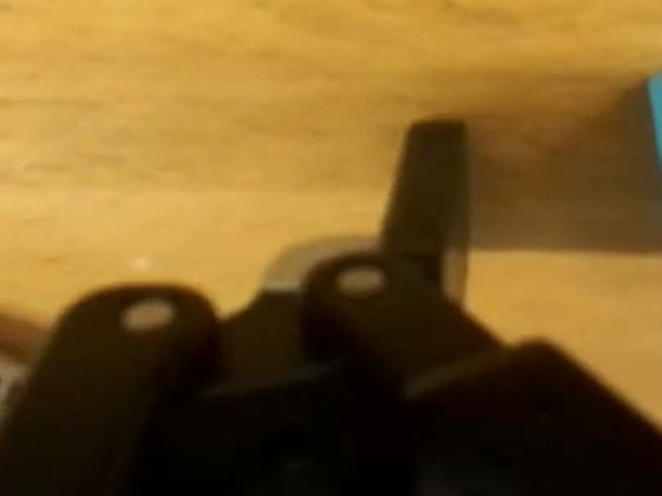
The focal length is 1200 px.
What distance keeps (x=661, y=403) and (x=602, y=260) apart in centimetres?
3.2

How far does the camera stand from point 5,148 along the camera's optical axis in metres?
0.174

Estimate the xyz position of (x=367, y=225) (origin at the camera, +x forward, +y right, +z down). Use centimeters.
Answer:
(17.4, 0.5, -0.3)

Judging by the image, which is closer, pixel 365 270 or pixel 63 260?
pixel 365 270

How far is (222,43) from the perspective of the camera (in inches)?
6.22

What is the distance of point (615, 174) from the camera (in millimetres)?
163

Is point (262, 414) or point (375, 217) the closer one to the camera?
point (262, 414)

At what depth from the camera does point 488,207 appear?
0.170 m

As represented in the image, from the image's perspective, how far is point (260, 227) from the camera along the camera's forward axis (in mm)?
177

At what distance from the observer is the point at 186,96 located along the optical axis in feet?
0.539

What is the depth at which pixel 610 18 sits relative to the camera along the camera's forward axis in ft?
0.484

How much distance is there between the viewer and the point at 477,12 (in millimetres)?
150

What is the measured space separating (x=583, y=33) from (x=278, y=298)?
2.12 inches

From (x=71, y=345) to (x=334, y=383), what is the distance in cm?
2.4

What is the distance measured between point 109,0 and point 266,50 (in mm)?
20

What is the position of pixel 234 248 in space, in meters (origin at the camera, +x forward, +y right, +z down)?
(0.181, -0.014, 0.000)

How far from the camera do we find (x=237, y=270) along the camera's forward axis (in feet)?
0.600

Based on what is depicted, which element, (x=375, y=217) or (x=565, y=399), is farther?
(x=375, y=217)

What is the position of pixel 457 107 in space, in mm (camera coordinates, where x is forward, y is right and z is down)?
(159, 17, -19)

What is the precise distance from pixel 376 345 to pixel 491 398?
0.69 inches

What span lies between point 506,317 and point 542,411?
0.303ft
